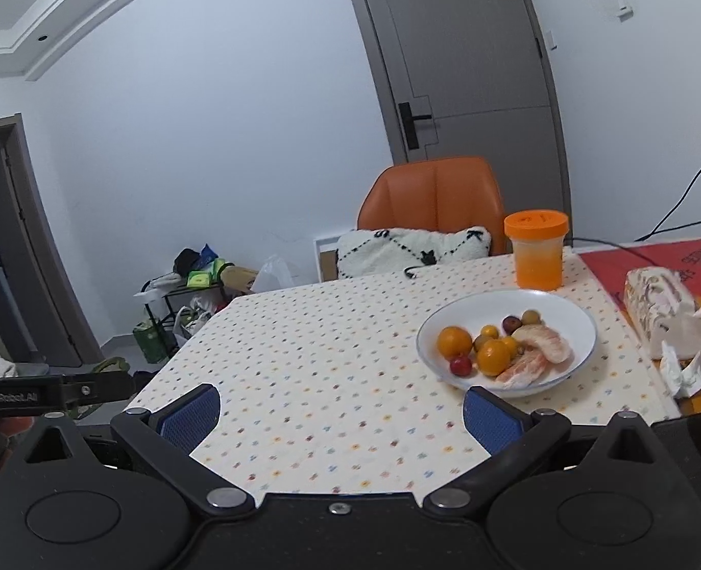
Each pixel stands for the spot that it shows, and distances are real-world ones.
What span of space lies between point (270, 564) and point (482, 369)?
0.377 m

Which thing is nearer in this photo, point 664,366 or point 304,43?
point 664,366

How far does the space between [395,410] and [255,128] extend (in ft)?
6.095

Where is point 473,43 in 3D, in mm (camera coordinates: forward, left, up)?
(1525, -605, 1179)

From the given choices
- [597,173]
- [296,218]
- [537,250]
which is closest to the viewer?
[537,250]

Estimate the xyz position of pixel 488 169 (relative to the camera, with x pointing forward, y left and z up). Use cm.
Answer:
(101.0, -39.6, 33.2)

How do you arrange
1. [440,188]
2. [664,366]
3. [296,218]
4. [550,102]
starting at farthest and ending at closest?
[296,218] > [550,102] > [440,188] > [664,366]

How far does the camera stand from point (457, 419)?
1.142 feet

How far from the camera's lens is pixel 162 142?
196.5 centimetres

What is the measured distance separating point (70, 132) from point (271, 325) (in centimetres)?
255.1

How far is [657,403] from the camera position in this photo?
0.874 feet

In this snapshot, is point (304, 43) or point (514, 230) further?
point (304, 43)

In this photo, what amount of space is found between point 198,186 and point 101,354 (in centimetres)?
162.9

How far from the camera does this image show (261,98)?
180.5cm

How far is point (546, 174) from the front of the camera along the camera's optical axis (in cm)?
171.3

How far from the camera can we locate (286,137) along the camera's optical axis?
1874 mm

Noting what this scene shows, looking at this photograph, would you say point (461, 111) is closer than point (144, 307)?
Yes

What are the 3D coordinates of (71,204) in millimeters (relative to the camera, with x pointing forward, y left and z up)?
(2221, 2049, 619)

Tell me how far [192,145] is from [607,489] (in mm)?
2284

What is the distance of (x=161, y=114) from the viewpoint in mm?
1897

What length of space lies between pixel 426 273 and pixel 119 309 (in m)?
2.618

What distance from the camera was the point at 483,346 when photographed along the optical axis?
15.33 inches

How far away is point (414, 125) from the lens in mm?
1746
